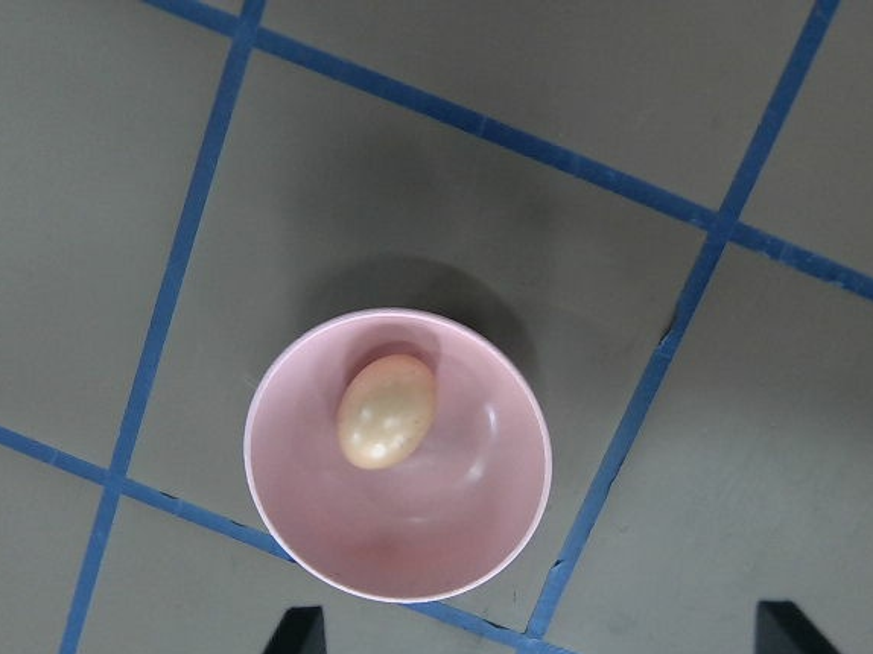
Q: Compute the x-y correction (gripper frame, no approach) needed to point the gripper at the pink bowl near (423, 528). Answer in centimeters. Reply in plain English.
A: Shift 4.1 cm to the left and 4.2 cm down.
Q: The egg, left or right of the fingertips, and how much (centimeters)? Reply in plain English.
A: About 5.5 cm to the left.
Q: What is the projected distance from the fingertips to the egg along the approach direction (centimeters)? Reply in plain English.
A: Something like 16.5 cm.
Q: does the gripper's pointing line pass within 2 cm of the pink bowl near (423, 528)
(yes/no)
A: No
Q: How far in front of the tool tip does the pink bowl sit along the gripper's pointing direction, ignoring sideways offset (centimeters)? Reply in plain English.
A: Around 18.5 cm to go.
